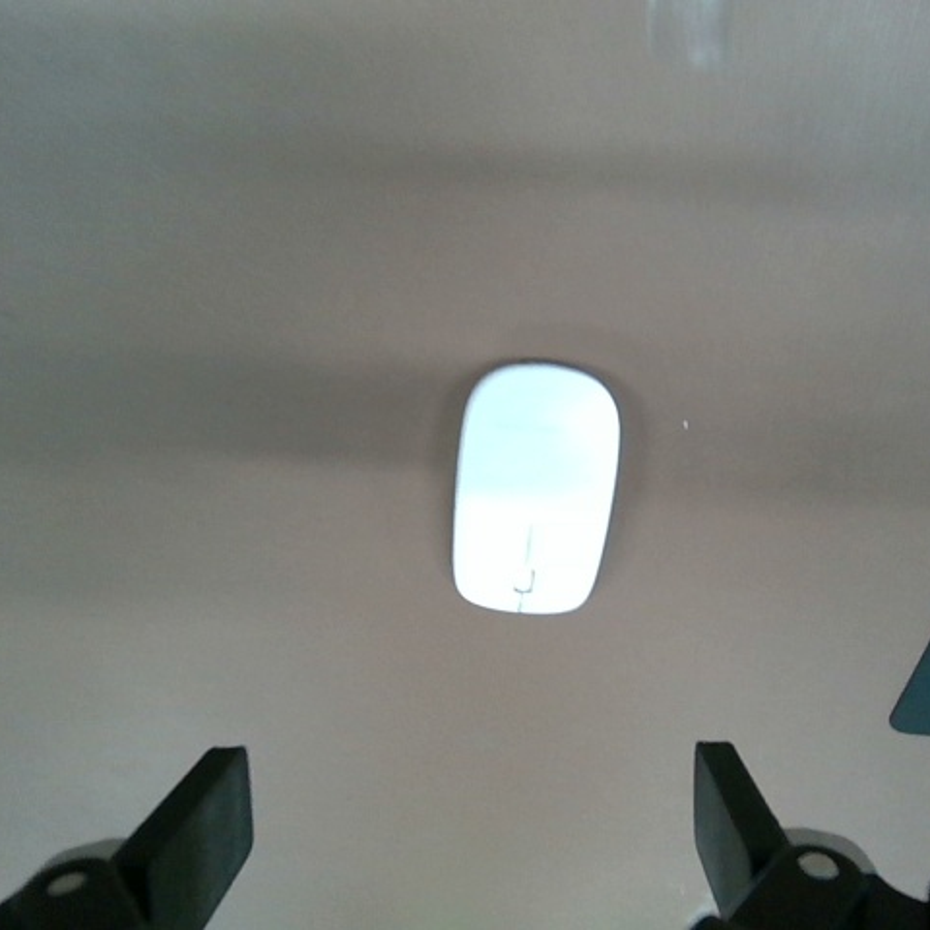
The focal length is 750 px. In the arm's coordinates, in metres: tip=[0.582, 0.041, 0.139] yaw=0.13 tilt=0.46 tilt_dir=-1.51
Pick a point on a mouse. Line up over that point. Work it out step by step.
Mouse: pixel (539, 491)
Where the gripper would land: (503, 459)
Offset right in the picture ~ 0.012 m
Offset up in the picture ~ -0.013 m
Picture right, in the arm's axes = (cos(yaw), sin(yaw)) = (cos(0.13), sin(0.13)) = (0.992, 0.130)
Picture up, in the arm's axes = (-sin(yaw), cos(yaw)) = (-0.130, 0.992)
Move = offset right * picture right + offset up * picture up = 0.012 * (0.992, 0.130) + (-0.013) * (-0.130, 0.992) = (0.014, -0.011) m
Target = tip + move = (0.582, 0.041) + (0.014, -0.011) = (0.596, 0.030) m
Distance to move = sqrt(0.014**2 + (-0.011)**2) = 0.018 m
Lined up before moving (within 0.02 m)? 0.018 < 0.02, so yes
